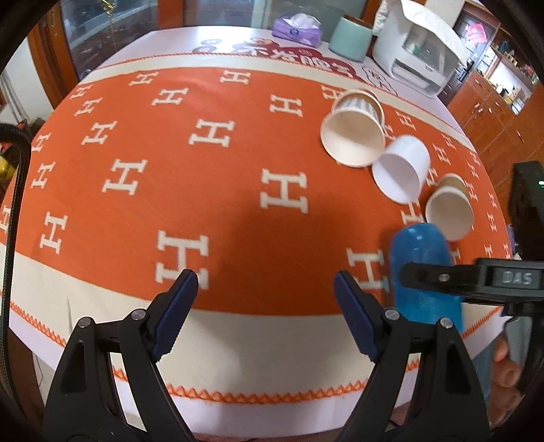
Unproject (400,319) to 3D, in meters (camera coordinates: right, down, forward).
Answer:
(0.054, 0.042, 0.063)

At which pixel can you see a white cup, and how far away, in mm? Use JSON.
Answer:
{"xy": [401, 169], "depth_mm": 192}

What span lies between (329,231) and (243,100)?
20.8 centimetres

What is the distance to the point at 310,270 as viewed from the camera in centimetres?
17.3

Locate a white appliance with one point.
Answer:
[418, 51]

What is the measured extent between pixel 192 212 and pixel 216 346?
0.116 m

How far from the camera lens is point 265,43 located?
39.5cm

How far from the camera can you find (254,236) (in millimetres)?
179

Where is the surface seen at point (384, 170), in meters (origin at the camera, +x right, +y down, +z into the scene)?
(0.137, -0.050, 0.211)

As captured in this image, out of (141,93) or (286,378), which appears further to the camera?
(141,93)

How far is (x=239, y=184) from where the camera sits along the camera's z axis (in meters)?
0.199

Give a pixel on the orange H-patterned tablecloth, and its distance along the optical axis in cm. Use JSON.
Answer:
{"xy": [169, 153], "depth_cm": 20.4}

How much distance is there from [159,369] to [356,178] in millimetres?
276

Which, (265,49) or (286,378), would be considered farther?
(265,49)

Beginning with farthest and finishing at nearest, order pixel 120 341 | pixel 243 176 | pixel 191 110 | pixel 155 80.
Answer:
pixel 155 80
pixel 191 110
pixel 243 176
pixel 120 341

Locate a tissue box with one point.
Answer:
(298,30)

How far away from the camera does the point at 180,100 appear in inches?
9.66

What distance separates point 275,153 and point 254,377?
219mm

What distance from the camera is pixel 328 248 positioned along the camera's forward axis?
0.184m

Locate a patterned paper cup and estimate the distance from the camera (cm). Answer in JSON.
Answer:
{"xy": [353, 136], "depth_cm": 21.1}

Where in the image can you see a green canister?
[352, 38]

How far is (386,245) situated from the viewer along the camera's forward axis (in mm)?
194

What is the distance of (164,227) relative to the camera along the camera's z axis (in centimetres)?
16.9
